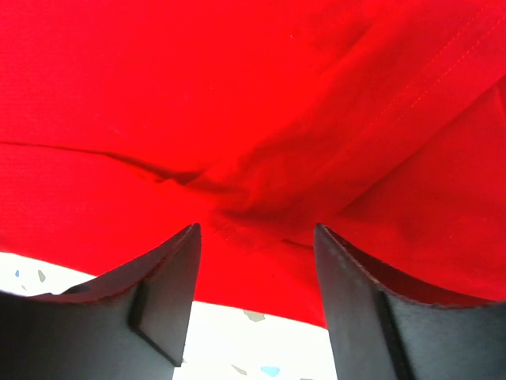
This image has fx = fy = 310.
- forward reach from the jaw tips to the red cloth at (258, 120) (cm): 5
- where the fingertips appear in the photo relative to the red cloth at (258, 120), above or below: below
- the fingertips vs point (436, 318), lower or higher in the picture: higher
